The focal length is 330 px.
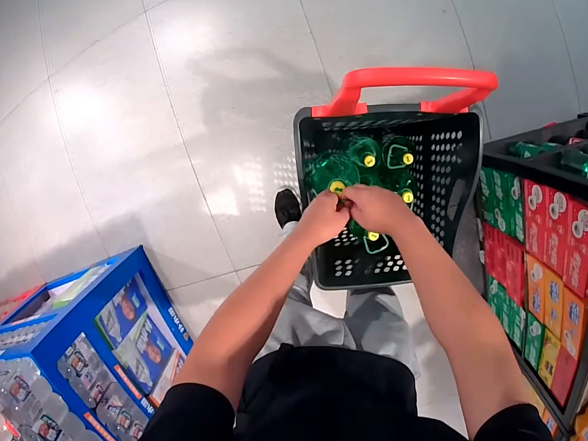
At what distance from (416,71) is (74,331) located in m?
1.10

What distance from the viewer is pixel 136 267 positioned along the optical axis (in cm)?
129.7

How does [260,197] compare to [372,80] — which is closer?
[372,80]

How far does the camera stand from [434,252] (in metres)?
0.42

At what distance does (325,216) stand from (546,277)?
70.9cm

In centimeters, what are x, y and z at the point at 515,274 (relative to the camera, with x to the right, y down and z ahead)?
(73.9, 18.1, 90.1)

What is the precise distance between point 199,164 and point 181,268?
46.2 centimetres

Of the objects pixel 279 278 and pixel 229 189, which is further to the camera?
pixel 229 189

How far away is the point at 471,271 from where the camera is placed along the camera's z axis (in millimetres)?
1333

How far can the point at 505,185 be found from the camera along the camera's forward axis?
87.8cm

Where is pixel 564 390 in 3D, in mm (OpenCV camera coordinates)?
(851, 544, 661)

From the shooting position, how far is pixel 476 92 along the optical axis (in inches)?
16.19

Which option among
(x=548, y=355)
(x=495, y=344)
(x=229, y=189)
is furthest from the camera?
(x=229, y=189)

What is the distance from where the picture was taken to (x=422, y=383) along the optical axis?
57.3cm

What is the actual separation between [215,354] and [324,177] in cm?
46.8

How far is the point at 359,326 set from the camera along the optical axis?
690 mm

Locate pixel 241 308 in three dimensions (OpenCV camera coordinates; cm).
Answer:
(-6.3, 10.4, 37.7)

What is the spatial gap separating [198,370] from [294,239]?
0.795ft

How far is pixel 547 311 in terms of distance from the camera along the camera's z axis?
29.15 inches

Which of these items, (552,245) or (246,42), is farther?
(246,42)

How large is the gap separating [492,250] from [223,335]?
110.6 cm

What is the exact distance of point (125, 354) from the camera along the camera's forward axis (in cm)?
110.1

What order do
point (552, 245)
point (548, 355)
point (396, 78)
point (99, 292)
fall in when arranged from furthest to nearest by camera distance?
1. point (99, 292)
2. point (548, 355)
3. point (552, 245)
4. point (396, 78)
